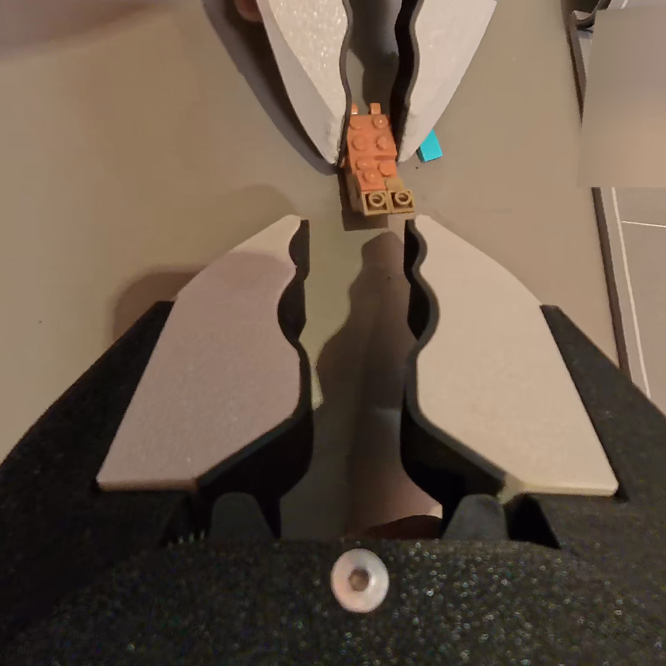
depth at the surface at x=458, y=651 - 5 centimetres
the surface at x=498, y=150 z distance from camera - 17 centimetres
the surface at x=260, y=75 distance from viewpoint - 16 centimetres
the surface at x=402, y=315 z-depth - 16 centimetres
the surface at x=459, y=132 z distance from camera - 17 centimetres
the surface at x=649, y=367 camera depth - 16 centimetres
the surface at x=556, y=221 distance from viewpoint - 17 centimetres
